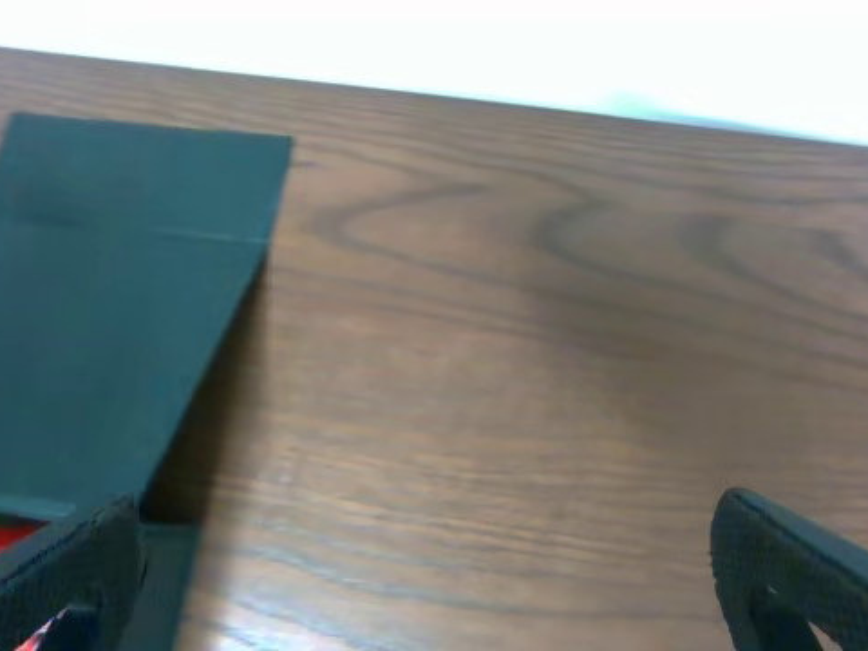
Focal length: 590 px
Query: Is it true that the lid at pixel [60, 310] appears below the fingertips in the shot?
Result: No.
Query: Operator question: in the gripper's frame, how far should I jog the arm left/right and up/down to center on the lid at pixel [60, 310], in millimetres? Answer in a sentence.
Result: It's 199 mm to the left and 56 mm down in the gripper's frame.
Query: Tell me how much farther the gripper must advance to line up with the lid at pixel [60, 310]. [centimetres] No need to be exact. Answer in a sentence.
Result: The forward distance from the fingertips along the approach axis to the lid at pixel [60, 310] is 22 cm.
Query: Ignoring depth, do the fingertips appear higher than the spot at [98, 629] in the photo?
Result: Yes.
